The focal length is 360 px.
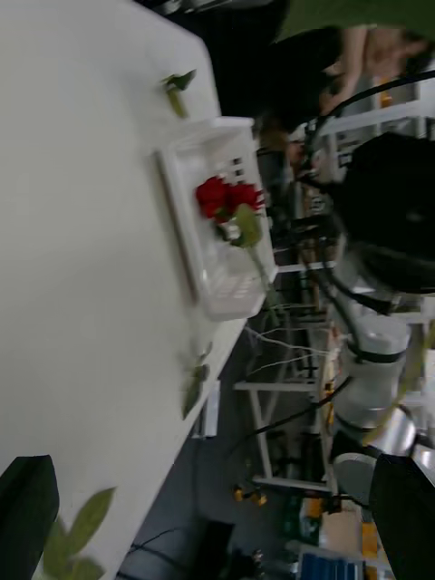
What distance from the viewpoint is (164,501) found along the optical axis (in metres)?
1.910

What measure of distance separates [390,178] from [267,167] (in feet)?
14.176

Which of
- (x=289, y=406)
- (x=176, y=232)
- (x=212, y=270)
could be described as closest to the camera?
(x=176, y=232)

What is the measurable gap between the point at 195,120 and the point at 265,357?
332.4 centimetres

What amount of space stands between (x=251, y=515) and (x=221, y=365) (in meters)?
2.907

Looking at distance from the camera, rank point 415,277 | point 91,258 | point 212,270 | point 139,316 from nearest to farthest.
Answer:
point 415,277
point 91,258
point 139,316
point 212,270

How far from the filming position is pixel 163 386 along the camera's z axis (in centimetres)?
59.2

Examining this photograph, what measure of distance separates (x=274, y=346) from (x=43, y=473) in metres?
4.188

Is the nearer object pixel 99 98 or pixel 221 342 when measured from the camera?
pixel 99 98

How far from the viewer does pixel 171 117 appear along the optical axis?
691mm

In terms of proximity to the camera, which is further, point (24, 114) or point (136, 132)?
point (136, 132)

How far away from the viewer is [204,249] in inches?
30.27

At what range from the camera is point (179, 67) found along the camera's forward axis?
737 mm

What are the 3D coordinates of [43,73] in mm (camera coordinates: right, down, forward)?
(-198, -249, 403)

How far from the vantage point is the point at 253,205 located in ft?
2.362

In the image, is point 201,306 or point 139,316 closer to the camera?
point 139,316

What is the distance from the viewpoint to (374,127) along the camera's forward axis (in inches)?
186.41

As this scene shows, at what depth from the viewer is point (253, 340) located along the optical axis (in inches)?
136.92

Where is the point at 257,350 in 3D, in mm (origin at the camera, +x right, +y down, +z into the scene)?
(431, 612, 3628)

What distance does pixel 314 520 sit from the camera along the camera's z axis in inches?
157.13

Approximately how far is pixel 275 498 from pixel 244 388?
1.722m

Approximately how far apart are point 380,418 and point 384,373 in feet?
0.221

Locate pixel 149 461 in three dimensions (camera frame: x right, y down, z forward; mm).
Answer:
(-100, 262, 540)
